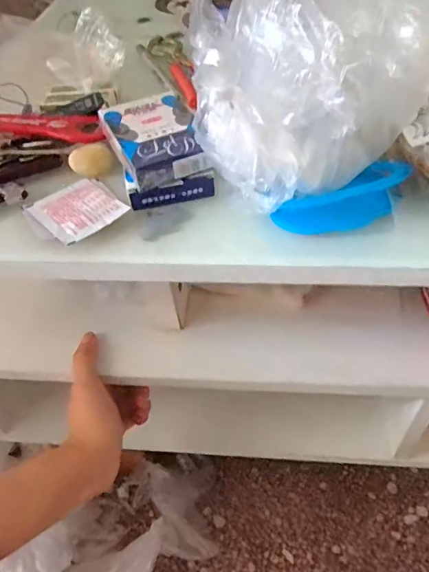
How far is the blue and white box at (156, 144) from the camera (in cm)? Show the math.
Edges: (139, 99), (178, 203)
Physical size: about 7.9 cm
Size in pixels = sqrt((178 - 139)^2 + (203 - 99)^2) = 111 px
Focal length: about 450 px
Depth = focal length * physical size / size in pixels = 450 * 7.9 / 111 = 32.0 cm
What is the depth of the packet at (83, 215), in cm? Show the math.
Edges: (24, 213), (129, 207)
Physical size: about 7.2 cm
Size in pixels = sqrt((129 - 24)^2 + (213 - 207)^2) = 105 px
Depth = focal length * physical size / size in pixels = 450 * 7.2 / 105 = 30.9 cm
